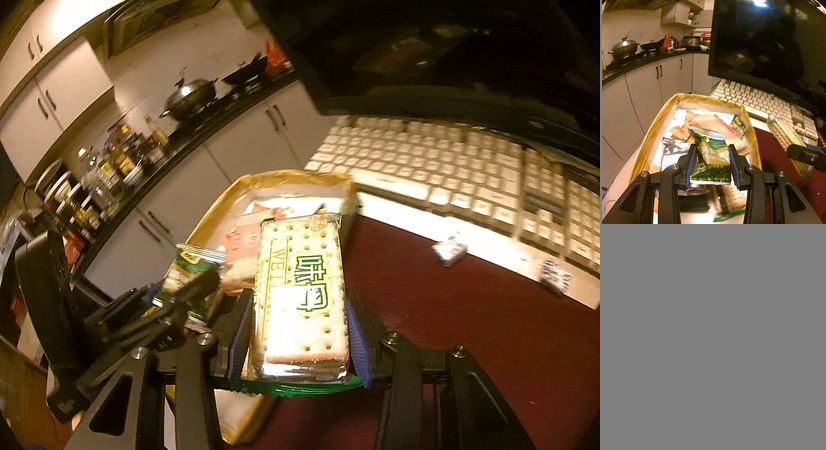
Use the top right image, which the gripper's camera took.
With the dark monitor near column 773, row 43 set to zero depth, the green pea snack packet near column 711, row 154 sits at -16 centimetres.
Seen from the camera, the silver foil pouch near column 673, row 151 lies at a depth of 14 centimetres.
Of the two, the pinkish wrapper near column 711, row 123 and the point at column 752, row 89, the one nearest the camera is the pinkish wrapper near column 711, row 123.
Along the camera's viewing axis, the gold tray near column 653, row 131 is 16 centimetres out.
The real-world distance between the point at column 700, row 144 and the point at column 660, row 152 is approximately 12 centimetres.
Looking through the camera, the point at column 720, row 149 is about 11 centimetres away.
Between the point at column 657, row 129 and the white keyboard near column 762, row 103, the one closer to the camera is the point at column 657, row 129.
